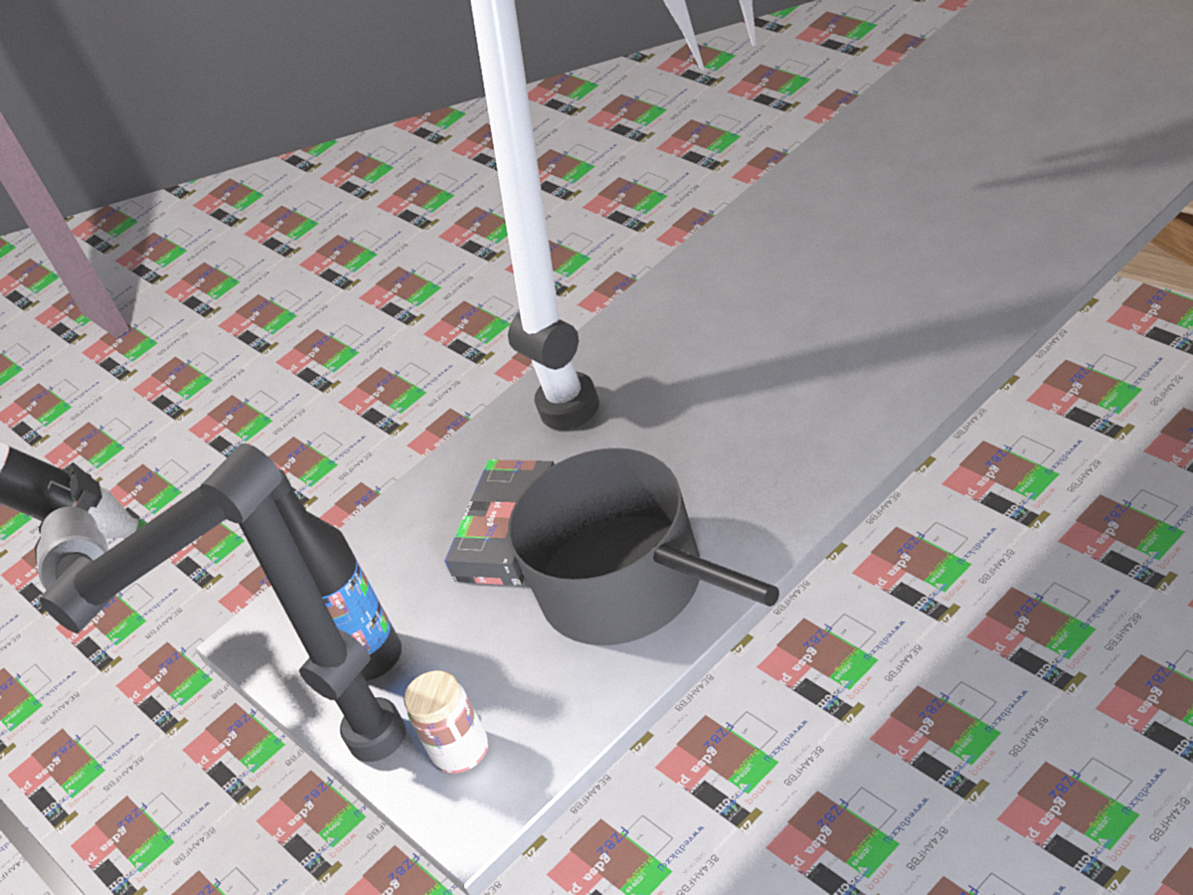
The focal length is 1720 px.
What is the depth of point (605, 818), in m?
2.61
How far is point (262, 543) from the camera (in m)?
1.65
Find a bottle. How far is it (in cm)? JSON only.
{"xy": [53, 493], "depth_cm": 193.0}
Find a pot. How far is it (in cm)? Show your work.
Position in the image: (606, 535)
Endpoints: (614, 447), (660, 628)
Apparent size = sqrt((660 - 614)^2 + (628 - 447)^2) = 187 px
Physical size ≈ 21.9 cm
Depth = focal length * physical size / apparent size = 1720 * 21.9 / 187 = 201.4 cm
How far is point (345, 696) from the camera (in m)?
1.83
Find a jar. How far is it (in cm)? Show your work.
Position in the image: (445, 722)
Endpoints: (420, 676), (471, 767)
Apparent size = sqrt((471 - 420)^2 + (767 - 676)^2) = 104 px
Physical size ≈ 11.4 cm
Depth = focal length * physical size / apparent size = 1720 * 11.4 / 104 = 188.5 cm
